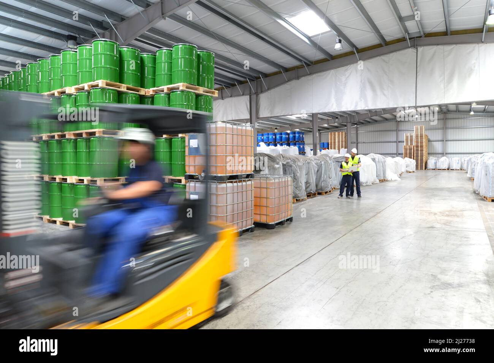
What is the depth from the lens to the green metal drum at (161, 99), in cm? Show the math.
Edges: (153, 99), (169, 99)
Actual size across the view ≈ 32.2 cm
Apparent size = 169 - 153 = 16 px
Focal length ≈ 320 px
Depth = focal length * actual size / apparent size = 320 * 32.2 / 16 = 644.0 cm
